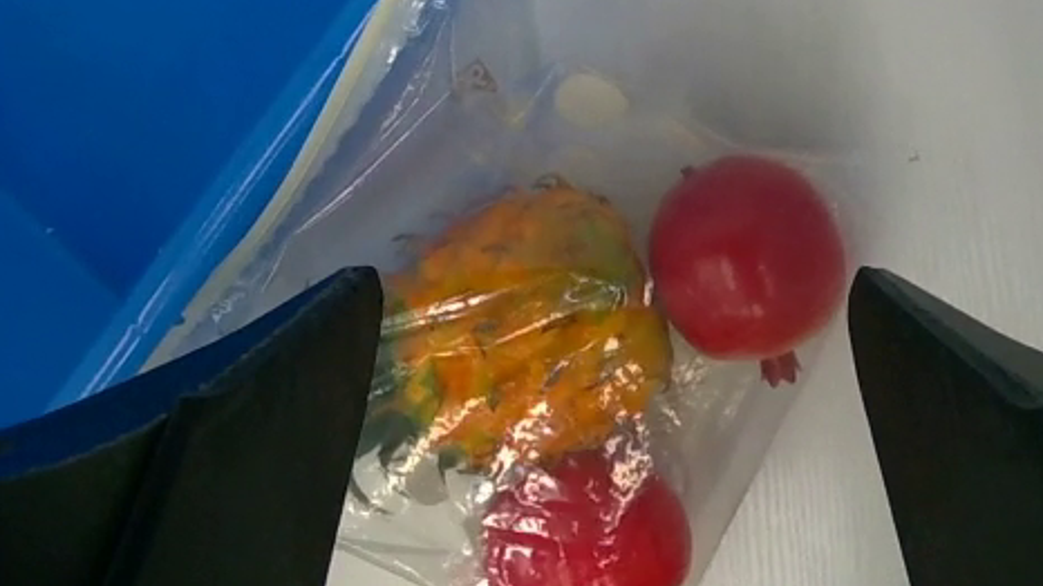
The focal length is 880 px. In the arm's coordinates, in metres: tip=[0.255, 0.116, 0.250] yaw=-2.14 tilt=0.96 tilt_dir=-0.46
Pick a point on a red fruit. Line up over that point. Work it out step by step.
Red fruit: at (585, 537)
Where the gripper would land: (688, 266)
Offset right in the picture ≈ -0.039 m
Offset up in the picture ≈ -0.097 m
Picture right, in the arm's axes = (cos(yaw), sin(yaw)) = (cos(-2.14), sin(-2.14)) = (-0.539, -0.842)
Picture up, in the arm's axes = (-sin(yaw), cos(yaw)) = (0.842, -0.539)
Move = offset right × picture right + offset up × picture up = -0.039 × (-0.539, -0.842) + (-0.097) × (0.842, -0.539) = (-0.061, 0.085) m
New position = tip + move = (0.255, 0.116) + (-0.061, 0.085) = (0.194, 0.201) m
Length of the move = √((-0.061)² + 0.085²) = 0.105 m
Lined up before the move (within 0.02 m)? 0.105 ≥ 0.02, so no
